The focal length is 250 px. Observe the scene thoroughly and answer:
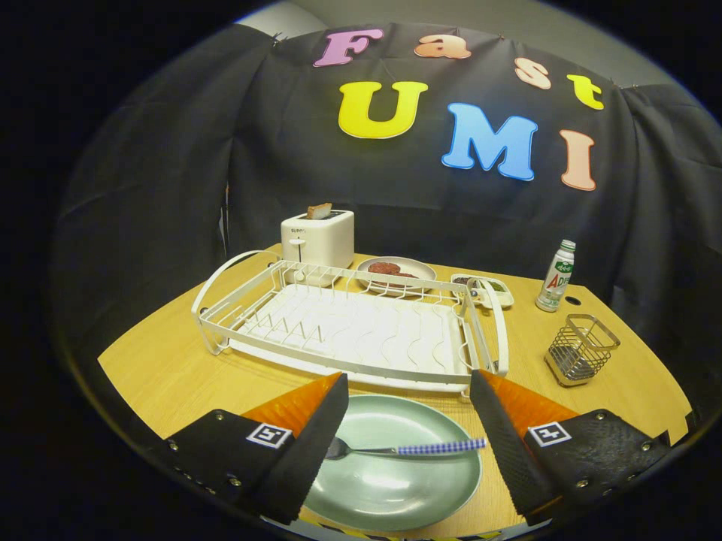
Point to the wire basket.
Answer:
(579, 349)

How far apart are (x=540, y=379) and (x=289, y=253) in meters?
0.550

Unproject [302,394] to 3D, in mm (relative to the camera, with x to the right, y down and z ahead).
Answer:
(-35, 74, 114)

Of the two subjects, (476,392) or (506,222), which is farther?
(506,222)

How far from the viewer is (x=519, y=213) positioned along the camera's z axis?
2.412 feet

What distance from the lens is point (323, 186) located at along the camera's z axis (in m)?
0.848

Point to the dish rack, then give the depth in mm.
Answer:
(347, 330), 400 mm

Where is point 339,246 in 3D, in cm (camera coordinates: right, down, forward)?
(-5.4, -6.6, 60.0)

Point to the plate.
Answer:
(392, 481)

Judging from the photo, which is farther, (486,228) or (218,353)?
(486,228)

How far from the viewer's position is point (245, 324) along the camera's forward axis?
400 mm

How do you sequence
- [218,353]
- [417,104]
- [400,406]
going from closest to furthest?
[400,406]
[218,353]
[417,104]

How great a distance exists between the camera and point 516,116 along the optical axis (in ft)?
1.979

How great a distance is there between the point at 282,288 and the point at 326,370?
287 mm

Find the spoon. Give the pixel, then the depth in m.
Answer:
[400, 449], 0.172 m

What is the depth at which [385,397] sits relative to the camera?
23.3 centimetres

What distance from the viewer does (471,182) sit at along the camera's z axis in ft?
2.432

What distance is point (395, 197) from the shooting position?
0.815 meters

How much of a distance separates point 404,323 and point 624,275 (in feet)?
3.271

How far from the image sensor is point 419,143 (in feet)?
2.408

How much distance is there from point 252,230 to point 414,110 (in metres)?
0.821
